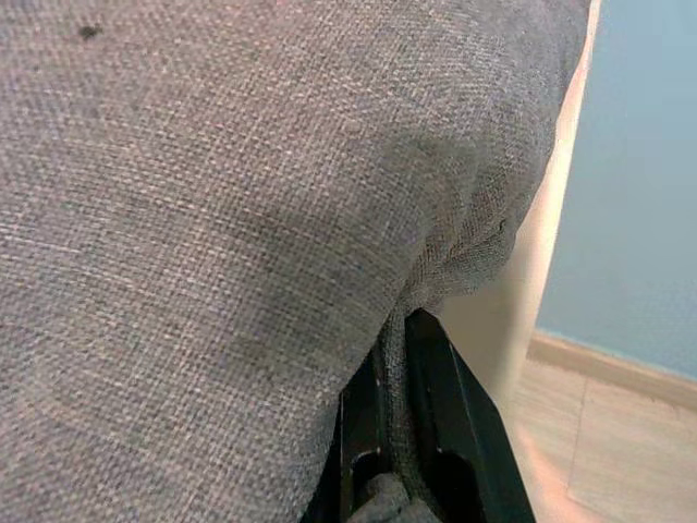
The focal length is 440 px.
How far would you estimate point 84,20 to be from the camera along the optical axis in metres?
0.066

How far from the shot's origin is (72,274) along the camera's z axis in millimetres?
61

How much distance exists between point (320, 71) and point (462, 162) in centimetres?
2.8

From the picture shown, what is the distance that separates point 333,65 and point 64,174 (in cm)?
4.1

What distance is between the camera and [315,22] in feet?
0.217

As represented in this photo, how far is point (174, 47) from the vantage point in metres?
0.064

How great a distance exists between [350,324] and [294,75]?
3.7cm

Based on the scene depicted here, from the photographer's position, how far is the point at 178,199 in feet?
0.200

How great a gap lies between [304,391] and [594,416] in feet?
2.421

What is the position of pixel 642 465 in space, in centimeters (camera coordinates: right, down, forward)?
(41.0, 29.4, 61.6)

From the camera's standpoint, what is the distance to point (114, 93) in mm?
63

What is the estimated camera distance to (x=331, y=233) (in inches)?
2.45

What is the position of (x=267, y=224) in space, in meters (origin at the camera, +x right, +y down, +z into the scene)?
(-0.011, -0.004, 0.061)

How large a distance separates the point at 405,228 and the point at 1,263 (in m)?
0.058

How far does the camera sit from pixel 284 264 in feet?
0.201

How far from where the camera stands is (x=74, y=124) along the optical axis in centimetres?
6.3

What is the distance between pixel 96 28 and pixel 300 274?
0.157 feet

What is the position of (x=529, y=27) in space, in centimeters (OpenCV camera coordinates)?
(3.7, -4.6, 8.9)
